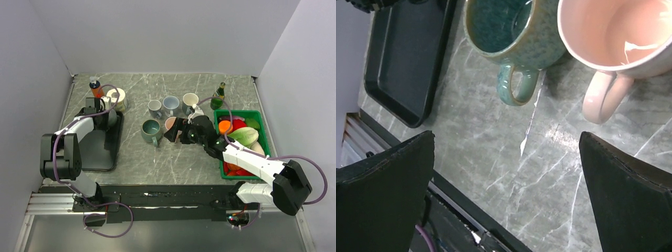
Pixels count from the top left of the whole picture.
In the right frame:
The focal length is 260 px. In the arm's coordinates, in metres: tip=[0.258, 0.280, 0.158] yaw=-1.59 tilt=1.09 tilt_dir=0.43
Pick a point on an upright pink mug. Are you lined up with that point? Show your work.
Upright pink mug: at (628, 8)
Spot straight below the gripper: (602, 129)
Gap right in the image ≈ 0.031 m
Gap up in the image ≈ 0.114 m
Image right, in the arm's axes = (cos(yaw), sin(yaw)) = (cos(-1.59), sin(-1.59)) = (-0.019, -1.000)
Image up, in the arm's axes = (-sin(yaw), cos(yaw)) = (1.000, -0.019)
Move = gap right × image right + gap up × image up = 0.031 × (-0.019, -1.000) + 0.114 × (1.000, -0.019) = (0.113, -0.033) m
New position = tip + move = (0.258, 0.280) + (0.113, -0.033) = (0.371, 0.247) m
Length of the move = √(0.113² + (-0.033)²) = 0.118 m
Lined up (within 0.02 m)? 0.118 ≥ 0.02, so no
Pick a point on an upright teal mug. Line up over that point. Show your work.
Upright teal mug: at (501, 15)
Spot straight below the gripper: (602, 129)
Gap right in the image ≈ -0.104 m
Gap up in the image ≈ 0.131 m
Image right, in the arm's axes = (cos(yaw), sin(yaw)) = (cos(-1.59), sin(-1.59)) = (-0.019, -1.000)
Image up, in the arm's axes = (-sin(yaw), cos(yaw)) = (1.000, -0.019)
Move = gap right × image right + gap up × image up = -0.104 × (-0.019, -1.000) + 0.131 × (1.000, -0.019) = (0.133, 0.102) m
New position = tip + move = (0.258, 0.280) + (0.133, 0.102) = (0.391, 0.382) m
Length of the move = √(0.133² + 0.102²) = 0.168 m
Lined up before the move (within 0.02 m)? 0.168 ≥ 0.02, so no
